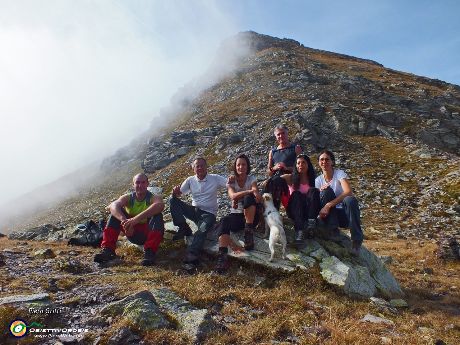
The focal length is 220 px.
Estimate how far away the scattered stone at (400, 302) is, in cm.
465.2
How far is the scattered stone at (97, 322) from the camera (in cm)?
321.3
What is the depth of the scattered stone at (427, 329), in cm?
363.3
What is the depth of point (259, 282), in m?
5.023
